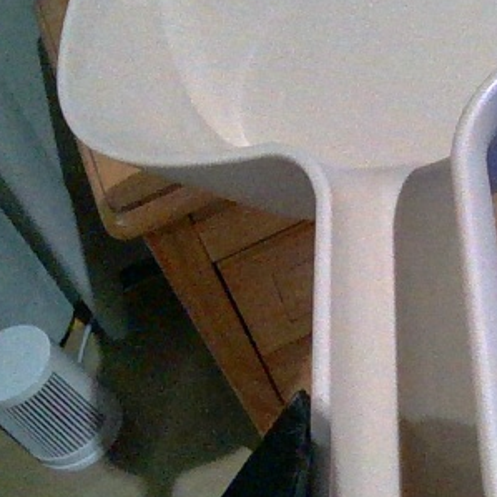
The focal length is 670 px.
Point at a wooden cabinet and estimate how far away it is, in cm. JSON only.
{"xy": [235, 283], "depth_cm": 55.7}
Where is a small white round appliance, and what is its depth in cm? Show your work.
Pixel: (40, 394)
Edges: (9, 435), (76, 363)
Size in pixels = √((76 - 9)² + (435 - 363)²) = 98 px
Real size ≈ 11.4 cm
Depth = focal length × real size / size in pixels = 670 × 11.4 / 98 = 77.9 cm
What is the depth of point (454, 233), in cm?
10.7
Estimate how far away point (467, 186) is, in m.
0.098
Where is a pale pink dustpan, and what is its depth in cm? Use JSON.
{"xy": [366, 17], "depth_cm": 22.5}
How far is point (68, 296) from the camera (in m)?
0.959
